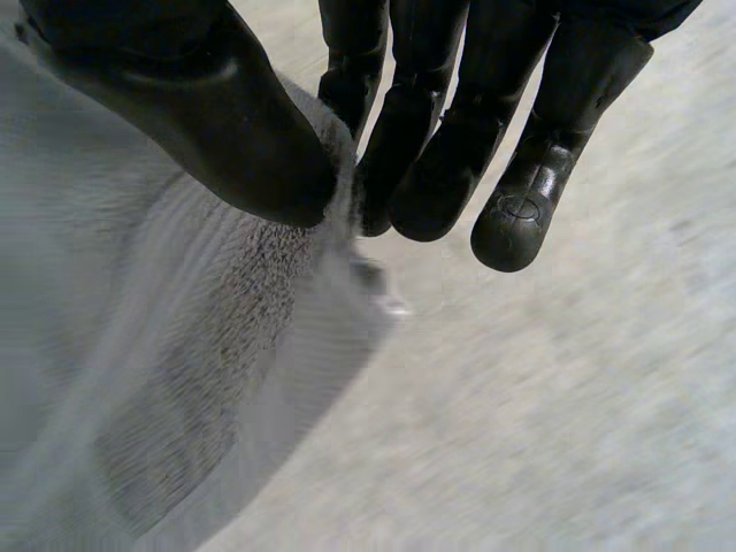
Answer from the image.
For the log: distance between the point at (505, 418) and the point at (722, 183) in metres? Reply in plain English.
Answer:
Looks like 0.446 m.
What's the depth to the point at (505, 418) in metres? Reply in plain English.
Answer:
Close to 0.590 m.
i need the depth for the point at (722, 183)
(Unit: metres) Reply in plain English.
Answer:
About 0.624 m from the camera.
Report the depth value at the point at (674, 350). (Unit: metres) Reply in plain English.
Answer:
Estimated at 0.601 m.
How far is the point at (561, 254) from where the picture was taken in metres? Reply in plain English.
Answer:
The point at (561, 254) sits about 0.612 m away.
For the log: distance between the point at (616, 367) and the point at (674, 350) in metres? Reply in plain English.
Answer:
They're about 0.083 m apart.
